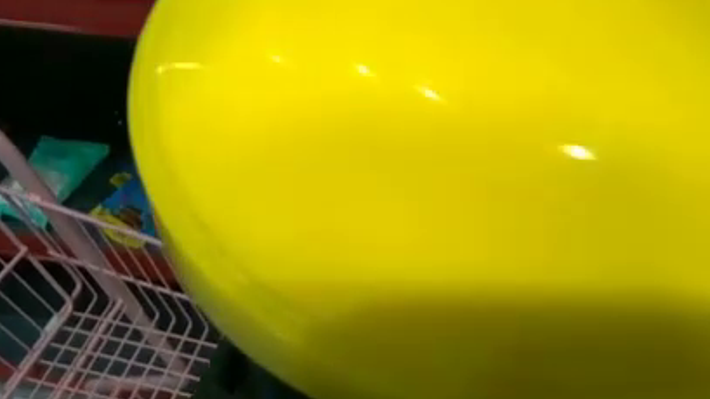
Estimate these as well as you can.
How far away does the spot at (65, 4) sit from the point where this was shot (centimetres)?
61.0 centimetres
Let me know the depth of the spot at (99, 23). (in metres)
0.603 metres
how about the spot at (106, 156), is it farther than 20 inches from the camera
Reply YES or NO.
YES
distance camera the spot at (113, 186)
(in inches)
38.0 inches
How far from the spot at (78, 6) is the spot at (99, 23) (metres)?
0.029 metres
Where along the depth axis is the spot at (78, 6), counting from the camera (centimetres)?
60.6 centimetres
